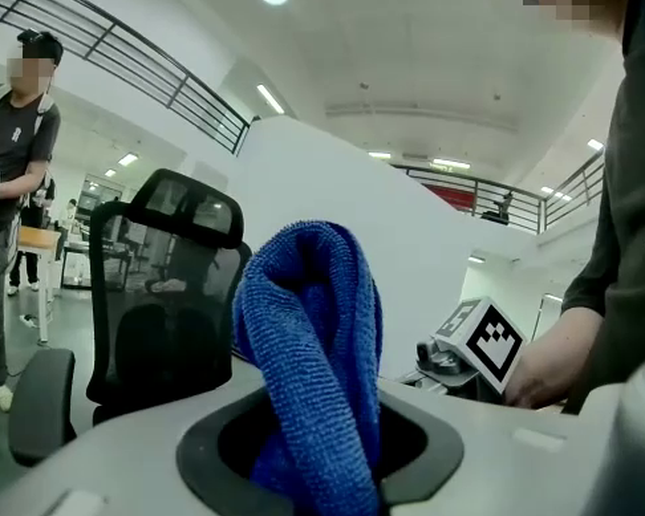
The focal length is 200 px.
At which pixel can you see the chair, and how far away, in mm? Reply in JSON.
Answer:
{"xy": [161, 319], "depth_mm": 461}

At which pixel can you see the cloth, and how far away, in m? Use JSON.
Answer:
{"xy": [317, 358], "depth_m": 0.062}

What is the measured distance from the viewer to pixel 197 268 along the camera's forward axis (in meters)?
0.569

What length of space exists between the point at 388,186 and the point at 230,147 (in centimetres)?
312.6

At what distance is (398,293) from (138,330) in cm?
214.7

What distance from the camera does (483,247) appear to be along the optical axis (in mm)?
3135

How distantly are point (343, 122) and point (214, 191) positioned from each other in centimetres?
622.9

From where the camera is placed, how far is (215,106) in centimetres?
292.6

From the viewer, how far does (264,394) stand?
2.81 inches

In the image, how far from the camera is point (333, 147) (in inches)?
104.92

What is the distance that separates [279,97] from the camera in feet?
13.303

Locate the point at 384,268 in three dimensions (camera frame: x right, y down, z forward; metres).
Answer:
(0.687, 0.111, 2.175)

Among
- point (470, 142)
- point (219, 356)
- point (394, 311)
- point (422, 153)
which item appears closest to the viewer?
point (219, 356)

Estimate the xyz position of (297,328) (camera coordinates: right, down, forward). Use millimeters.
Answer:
(-9, 25, 67)

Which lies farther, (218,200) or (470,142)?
(470,142)

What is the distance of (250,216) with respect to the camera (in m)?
2.972

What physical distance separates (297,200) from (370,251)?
1.220 m

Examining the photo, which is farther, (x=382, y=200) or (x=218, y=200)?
(x=382, y=200)

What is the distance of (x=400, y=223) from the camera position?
7.192 feet
